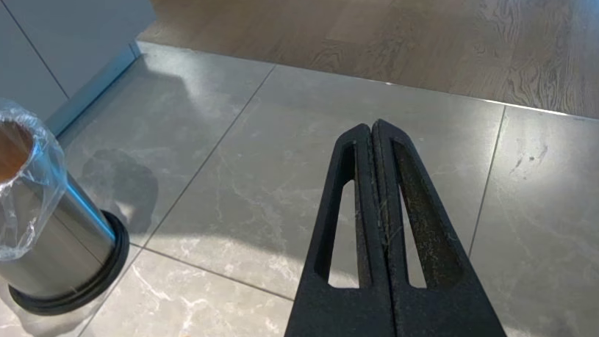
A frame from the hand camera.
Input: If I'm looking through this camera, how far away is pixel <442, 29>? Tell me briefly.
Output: Around 1.26 meters.
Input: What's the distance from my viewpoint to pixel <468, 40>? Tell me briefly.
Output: Estimated at 1.22 meters.
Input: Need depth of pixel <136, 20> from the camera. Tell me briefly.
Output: Looks like 1.27 meters.
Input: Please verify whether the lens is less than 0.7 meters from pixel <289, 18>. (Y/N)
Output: N
